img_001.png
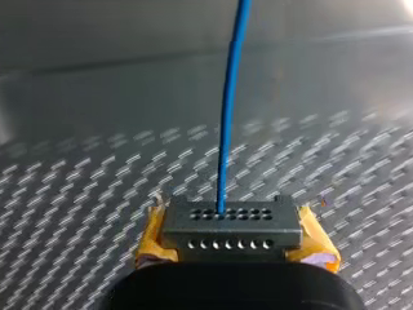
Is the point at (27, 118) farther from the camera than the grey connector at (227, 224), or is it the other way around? the point at (27, 118)
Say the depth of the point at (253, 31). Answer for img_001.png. around 24.4 centimeters
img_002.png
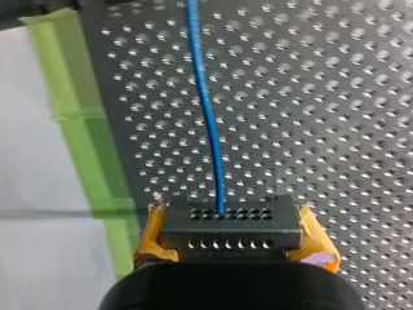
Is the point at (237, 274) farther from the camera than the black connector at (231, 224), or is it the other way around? the black connector at (231, 224)
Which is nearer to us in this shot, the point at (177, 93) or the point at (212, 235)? the point at (212, 235)
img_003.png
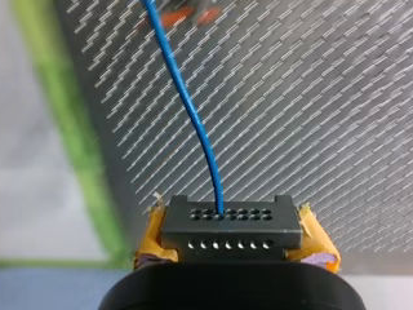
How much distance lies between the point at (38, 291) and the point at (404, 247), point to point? around 61.2 centimeters
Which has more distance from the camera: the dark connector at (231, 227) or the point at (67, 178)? the point at (67, 178)
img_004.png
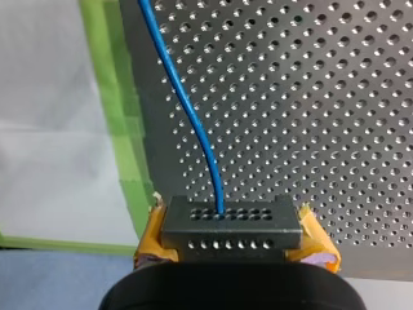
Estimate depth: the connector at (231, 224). around 11.4 centimeters
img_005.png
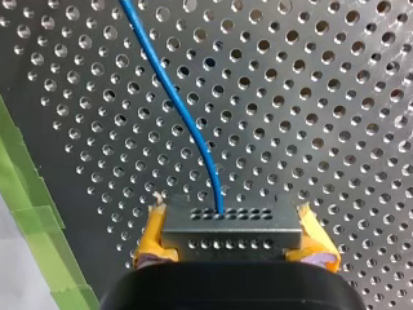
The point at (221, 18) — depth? around 26.6 centimeters
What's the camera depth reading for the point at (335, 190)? around 30.7 centimeters
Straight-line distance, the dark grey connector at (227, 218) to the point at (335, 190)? around 21.4 centimeters
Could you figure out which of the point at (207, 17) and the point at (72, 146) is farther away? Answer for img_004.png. the point at (72, 146)
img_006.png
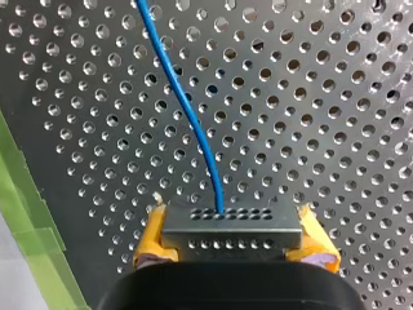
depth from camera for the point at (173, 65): around 27.9 centimeters
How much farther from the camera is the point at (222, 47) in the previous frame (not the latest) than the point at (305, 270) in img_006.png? 19.1 centimeters
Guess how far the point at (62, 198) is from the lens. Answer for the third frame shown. around 55.4 centimeters
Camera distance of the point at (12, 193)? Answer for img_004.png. around 57.1 centimeters
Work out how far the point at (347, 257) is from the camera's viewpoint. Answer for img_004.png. around 48.6 centimeters
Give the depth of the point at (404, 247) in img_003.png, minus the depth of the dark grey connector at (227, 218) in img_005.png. 41.8 centimeters
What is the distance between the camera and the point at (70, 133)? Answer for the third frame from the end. around 47.4 centimeters
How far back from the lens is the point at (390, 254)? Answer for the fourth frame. around 46.7 centimeters
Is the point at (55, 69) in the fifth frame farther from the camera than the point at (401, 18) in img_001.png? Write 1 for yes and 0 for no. 1
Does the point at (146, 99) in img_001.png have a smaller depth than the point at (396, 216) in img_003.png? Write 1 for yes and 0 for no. 1
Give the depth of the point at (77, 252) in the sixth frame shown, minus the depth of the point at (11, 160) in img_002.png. -7.8 centimeters
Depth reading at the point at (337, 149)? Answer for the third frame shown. around 44.7 centimeters
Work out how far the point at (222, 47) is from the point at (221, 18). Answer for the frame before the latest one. around 1.9 centimeters
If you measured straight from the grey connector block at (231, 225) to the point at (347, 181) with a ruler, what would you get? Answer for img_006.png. around 21.0 centimeters
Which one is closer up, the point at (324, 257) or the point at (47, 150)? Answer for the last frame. the point at (324, 257)
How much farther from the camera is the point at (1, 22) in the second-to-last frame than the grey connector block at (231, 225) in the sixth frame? 17.4 centimeters
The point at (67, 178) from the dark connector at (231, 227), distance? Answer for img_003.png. around 46.0 centimeters
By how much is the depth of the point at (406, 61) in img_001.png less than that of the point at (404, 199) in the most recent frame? 5.5 centimeters
